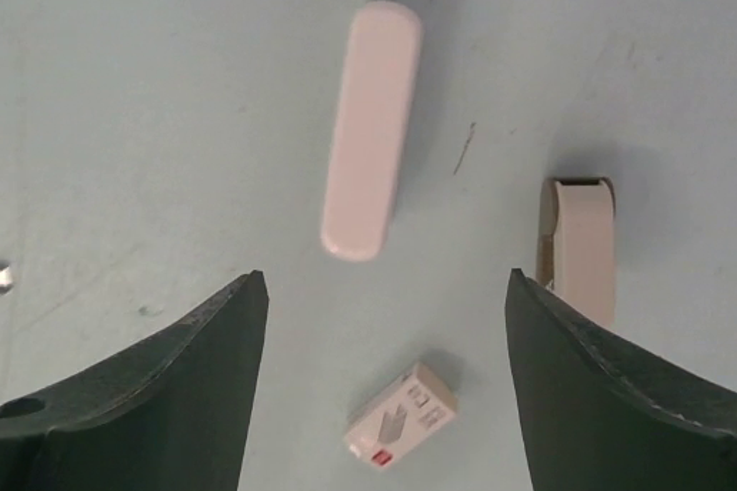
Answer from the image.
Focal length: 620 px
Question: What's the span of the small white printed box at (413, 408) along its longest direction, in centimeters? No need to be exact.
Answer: 6

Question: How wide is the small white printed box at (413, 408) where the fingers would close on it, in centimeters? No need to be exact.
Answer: 3

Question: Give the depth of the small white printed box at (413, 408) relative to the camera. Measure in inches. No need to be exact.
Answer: 12

